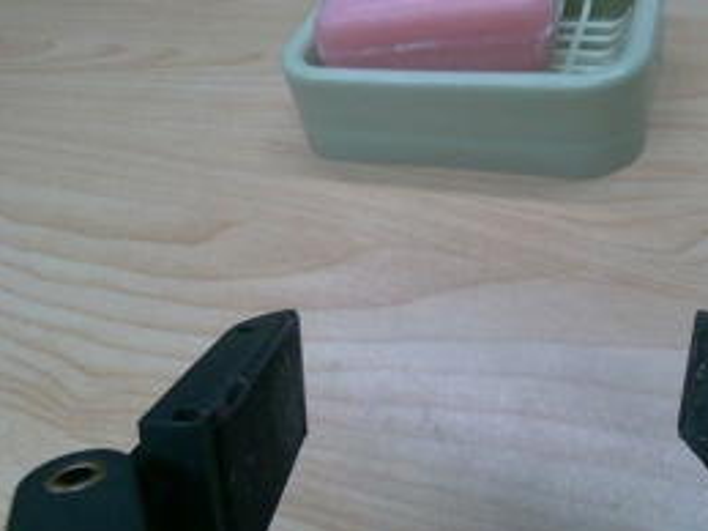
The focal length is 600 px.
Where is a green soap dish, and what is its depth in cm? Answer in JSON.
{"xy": [553, 121], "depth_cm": 17.6}
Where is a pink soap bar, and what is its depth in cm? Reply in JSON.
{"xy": [427, 34], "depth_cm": 18.2}
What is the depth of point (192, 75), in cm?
26.8
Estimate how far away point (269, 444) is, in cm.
8.8
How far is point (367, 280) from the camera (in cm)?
18.0
